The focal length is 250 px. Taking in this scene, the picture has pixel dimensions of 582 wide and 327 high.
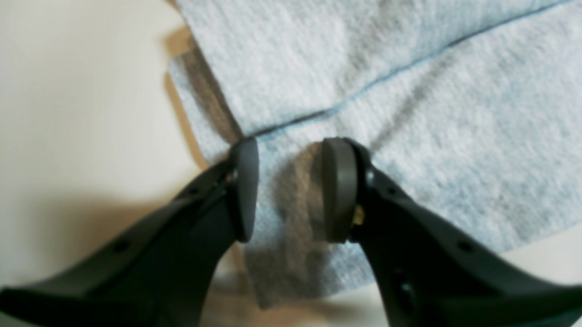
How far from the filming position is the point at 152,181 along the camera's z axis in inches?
5.03

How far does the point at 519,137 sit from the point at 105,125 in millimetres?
197

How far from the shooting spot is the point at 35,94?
0.13 m

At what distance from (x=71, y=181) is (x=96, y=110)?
4.4 cm

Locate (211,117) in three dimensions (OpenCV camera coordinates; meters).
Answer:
(-0.041, -0.024, 0.122)

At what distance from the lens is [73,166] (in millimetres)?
132

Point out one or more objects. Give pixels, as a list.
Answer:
- shirt [409,114]

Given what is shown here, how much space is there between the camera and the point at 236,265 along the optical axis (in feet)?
0.45

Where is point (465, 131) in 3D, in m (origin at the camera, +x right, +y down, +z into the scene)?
(0.073, -0.015, 0.106)

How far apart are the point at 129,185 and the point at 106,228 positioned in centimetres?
3.1

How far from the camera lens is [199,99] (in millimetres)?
121

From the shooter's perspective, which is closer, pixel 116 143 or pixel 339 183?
pixel 339 183

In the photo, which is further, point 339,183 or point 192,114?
point 192,114

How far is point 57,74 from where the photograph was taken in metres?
0.12

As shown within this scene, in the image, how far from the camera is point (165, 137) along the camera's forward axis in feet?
0.40

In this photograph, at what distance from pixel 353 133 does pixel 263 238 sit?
0.216 ft

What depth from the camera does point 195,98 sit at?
120mm
